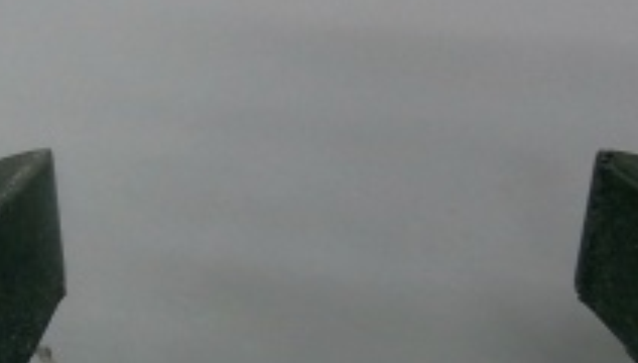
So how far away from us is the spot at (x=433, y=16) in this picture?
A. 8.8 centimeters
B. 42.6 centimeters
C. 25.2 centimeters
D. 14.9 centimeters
D.

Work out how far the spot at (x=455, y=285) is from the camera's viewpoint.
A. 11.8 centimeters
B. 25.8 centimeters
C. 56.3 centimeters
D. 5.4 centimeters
A.

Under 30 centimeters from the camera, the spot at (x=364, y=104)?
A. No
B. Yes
B.

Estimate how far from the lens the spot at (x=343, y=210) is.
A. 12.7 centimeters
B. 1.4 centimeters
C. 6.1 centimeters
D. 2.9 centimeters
A.

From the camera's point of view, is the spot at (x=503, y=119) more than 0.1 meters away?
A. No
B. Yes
B.

